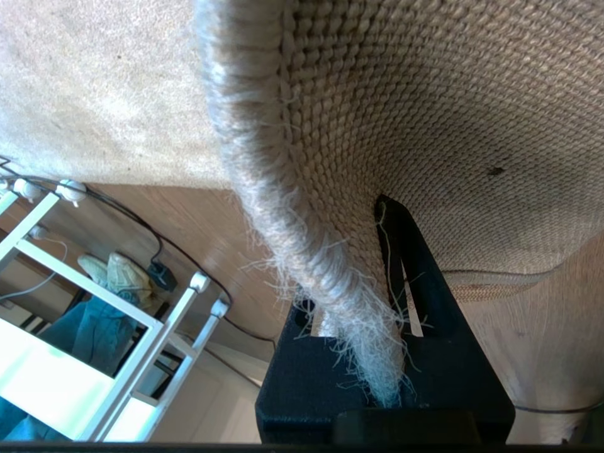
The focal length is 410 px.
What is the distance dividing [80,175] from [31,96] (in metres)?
0.21

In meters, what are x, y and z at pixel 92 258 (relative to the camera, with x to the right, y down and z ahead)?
(-0.701, 0.110, 1.415)

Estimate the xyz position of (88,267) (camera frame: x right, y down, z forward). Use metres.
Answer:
(-0.719, 0.140, 1.425)

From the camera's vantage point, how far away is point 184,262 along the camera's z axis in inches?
40.24

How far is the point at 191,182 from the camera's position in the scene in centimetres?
62.5

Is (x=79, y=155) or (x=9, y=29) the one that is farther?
(x=79, y=155)

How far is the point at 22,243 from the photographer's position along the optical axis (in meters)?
0.83

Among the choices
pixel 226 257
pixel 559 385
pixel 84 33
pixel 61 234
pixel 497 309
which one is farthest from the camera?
pixel 61 234

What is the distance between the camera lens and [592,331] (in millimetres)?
476

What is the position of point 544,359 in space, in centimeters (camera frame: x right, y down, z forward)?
(36.7, 20.2, 59.4)

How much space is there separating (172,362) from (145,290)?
49.4 cm

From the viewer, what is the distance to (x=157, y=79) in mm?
455

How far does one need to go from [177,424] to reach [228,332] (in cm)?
80.2

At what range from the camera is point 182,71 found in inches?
16.66

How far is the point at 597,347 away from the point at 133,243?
3.342 ft

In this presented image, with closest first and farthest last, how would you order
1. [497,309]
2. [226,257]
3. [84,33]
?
1. [84,33]
2. [497,309]
3. [226,257]

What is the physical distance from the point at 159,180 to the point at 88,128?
124mm

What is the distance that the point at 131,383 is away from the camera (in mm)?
887

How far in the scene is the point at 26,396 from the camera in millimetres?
1049

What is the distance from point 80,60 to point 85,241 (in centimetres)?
94.7

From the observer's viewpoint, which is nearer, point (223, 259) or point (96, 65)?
point (96, 65)

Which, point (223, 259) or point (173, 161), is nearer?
point (173, 161)

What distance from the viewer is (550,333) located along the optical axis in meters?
0.53
